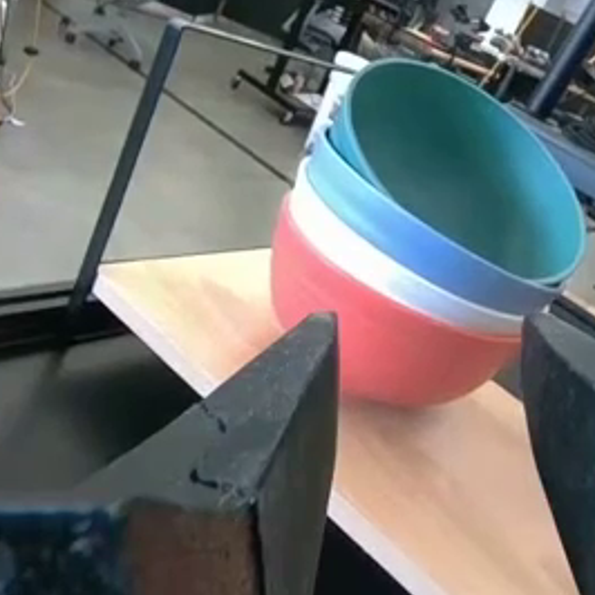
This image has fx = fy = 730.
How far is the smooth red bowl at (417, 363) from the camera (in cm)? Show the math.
Actual span ≈ 11.6 cm
Edge pixels: (271, 267), (472, 390)
Span in pixels = √((472 - 271)² + (390 - 267)²) = 236 px
Distance from the camera = focal length × actual span / span in pixels = 730 × 11.6 / 236 = 35.9 cm
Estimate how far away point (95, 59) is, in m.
4.619
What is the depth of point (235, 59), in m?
6.286
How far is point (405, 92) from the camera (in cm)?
41.1
